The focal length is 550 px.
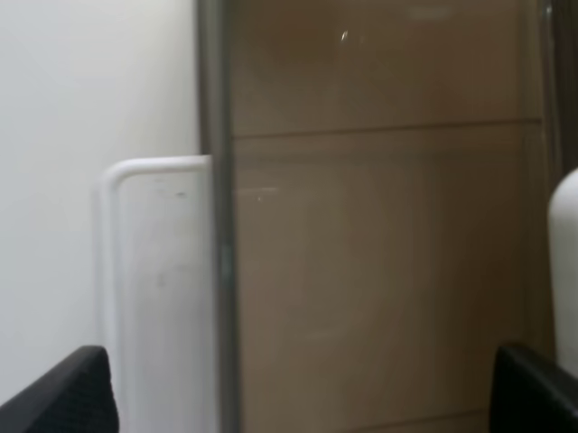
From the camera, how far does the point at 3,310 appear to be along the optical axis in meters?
0.225

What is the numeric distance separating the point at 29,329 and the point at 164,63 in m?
0.123

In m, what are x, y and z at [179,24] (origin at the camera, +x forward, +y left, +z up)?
(0.225, 0.045, 0.078)

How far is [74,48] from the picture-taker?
220mm

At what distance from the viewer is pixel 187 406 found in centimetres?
24.1

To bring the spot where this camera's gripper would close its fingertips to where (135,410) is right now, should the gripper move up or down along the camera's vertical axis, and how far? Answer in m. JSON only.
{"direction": "down", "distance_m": 0.053}

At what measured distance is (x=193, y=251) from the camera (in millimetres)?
236

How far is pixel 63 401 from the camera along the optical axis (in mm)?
91

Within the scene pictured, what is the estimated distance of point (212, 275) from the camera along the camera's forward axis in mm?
238

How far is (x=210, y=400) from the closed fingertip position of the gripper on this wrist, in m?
0.137

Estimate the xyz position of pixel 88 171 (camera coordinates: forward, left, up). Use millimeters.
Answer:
(226, 82, 19)

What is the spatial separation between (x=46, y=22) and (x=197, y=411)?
6.77 inches

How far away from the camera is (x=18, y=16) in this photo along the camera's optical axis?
0.704ft

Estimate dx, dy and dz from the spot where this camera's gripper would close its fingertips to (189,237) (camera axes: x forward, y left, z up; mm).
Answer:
(114, 46, 21)

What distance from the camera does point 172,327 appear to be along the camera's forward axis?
23.7cm

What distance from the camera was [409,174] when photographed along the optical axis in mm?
241

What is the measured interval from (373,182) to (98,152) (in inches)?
4.54

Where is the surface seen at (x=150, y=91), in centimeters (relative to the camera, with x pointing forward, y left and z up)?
(22.7, 5.8, 5.2)

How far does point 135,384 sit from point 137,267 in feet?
0.164

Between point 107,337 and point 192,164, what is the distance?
0.081 meters

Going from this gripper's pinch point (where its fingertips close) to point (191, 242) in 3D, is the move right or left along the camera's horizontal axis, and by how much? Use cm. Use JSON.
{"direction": "left", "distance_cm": 4.5}

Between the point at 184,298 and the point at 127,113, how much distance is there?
8.1cm
